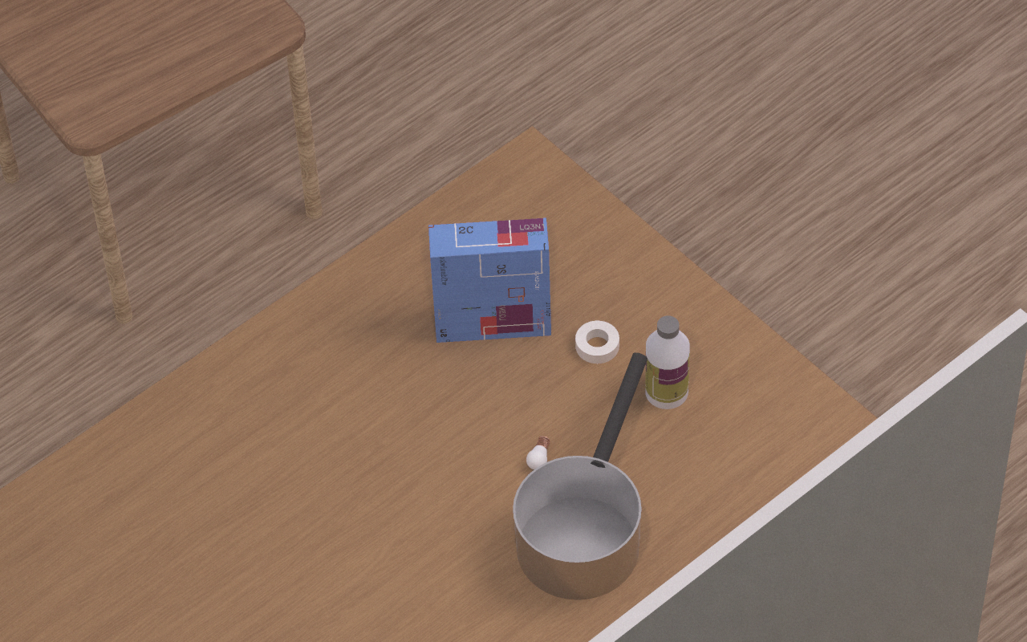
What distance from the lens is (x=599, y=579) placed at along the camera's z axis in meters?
4.209

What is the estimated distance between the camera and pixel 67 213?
215.97 inches

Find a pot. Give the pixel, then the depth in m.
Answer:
(582, 514), 4.318 m

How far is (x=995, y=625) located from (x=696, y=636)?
1205 mm

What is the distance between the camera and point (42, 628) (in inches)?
166.76

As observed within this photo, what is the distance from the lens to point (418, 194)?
5491mm

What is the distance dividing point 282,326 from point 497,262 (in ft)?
1.176

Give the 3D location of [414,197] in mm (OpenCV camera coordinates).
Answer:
(-171, -212, 5487)

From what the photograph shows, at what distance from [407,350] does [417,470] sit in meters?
0.207

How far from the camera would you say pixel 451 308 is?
4445 mm

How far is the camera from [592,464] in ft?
14.013

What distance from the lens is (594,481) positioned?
430.0 cm

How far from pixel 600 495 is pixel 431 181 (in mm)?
1306

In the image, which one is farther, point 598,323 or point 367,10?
point 367,10

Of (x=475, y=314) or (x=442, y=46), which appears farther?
(x=442, y=46)

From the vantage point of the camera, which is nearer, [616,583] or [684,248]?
[616,583]

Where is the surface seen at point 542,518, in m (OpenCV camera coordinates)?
(0.040, 0.267, 4.317)

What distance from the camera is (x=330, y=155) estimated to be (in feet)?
18.210

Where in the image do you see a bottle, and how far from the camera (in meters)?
[667, 365], 4.345 meters
